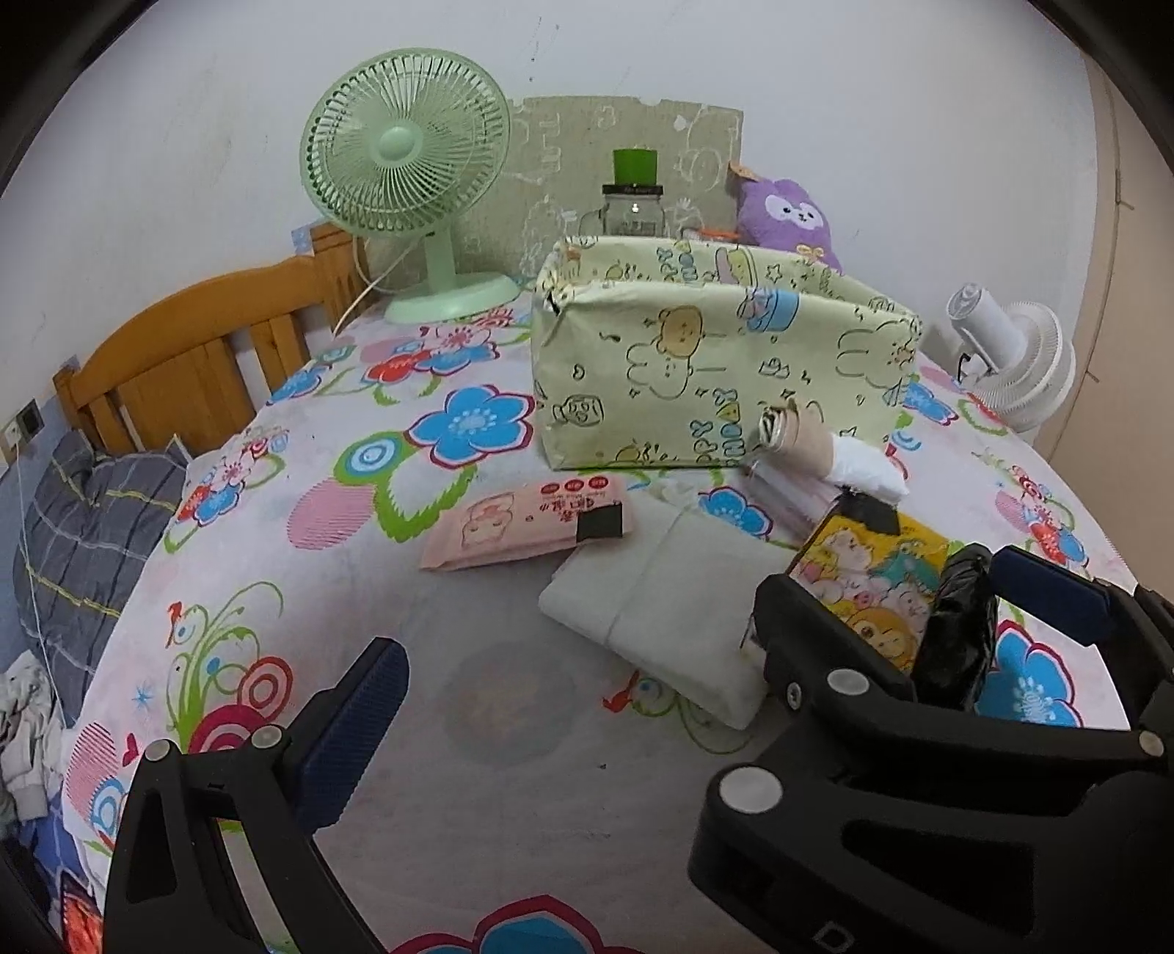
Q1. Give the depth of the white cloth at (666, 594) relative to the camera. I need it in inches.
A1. about 5.9 in

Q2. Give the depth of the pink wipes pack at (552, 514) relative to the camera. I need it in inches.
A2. about 7.2 in

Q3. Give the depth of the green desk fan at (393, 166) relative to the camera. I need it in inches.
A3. about 11.8 in

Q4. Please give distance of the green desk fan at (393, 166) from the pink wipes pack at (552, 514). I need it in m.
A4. about 0.383 m

